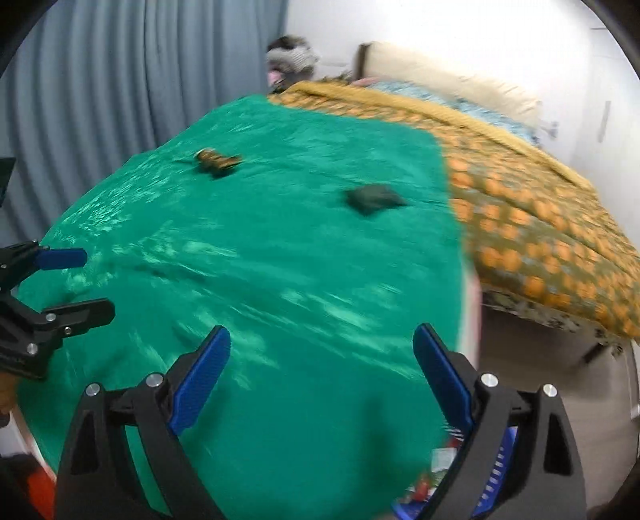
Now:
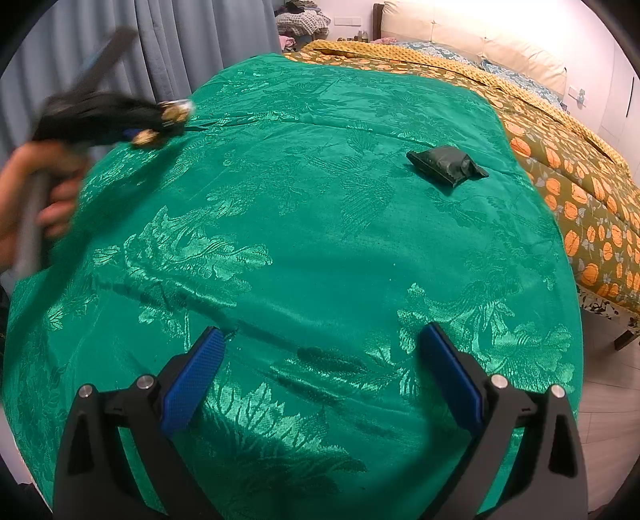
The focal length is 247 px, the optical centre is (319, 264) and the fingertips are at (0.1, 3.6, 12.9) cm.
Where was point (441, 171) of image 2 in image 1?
[366, 203]
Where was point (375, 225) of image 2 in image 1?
[304, 240]
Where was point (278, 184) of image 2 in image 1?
[243, 211]
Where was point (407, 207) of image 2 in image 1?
[332, 228]
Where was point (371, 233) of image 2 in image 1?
[300, 246]
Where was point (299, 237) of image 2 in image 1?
[253, 245]
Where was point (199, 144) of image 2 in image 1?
[192, 177]
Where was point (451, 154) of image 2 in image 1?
[377, 190]
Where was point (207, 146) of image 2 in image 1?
[198, 181]
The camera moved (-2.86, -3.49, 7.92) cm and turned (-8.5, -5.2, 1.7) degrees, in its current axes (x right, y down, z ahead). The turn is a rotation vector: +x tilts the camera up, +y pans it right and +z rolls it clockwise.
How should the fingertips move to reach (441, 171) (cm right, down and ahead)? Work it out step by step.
Same point in image 1: (366, 203)
Lens distortion: too large to triangulate
Estimated depth: about 17.3 cm
Right of the camera: about 10.0 cm
Down from the camera: about -7.6 cm
Offset = (right, down, depth) - fingertips = (10.0, -7.6, 17.3) - (0.1, 3.6, 12.9) = (9.9, -11.2, 4.4) cm
Between the fingers? no
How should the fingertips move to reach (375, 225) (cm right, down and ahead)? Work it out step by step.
Same point in image 1: (304, 240)
Lens distortion: small
Without the rotation = (304, 240) rotated by (8.5, 5.2, -1.7) degrees = (325, 202)
Shift in x = 325 - 375 = -50 px
Pixels from centre = 325 - 319 = 6 px
Depth = (focal length * move right - pixels from centre * move ahead) / shift = (247 * (-2.86) - 6 * 7.92) / (-50) = (-706.42 - 47.52) / (-50) = -753.94 / (-50) = 15.1 cm
Right of the camera = (x - centre x) * depth / focal length = (375 - 319) * 15.1 / 247 = 3.4 cm
Down from the camera = (y - centre y) * depth / focal length = (225 - 264) * 15.1 / 247 = -2.4 cm
Offset = (right, down, depth) - fingertips = (3.4, -2.4, 15.1) - (0.1, 3.6, 12.9) = (3.3, -6.0, 2.2) cm
Between the fingers? no
